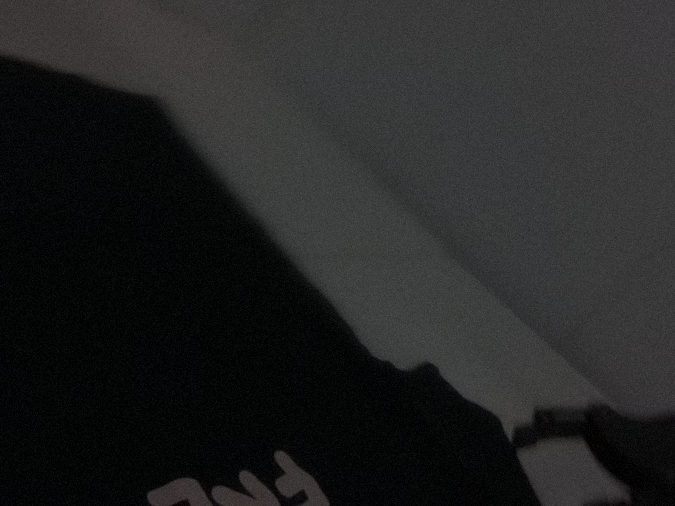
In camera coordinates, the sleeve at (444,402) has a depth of 56cm.
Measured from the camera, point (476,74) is 96cm away.
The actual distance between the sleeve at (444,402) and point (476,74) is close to 57cm.
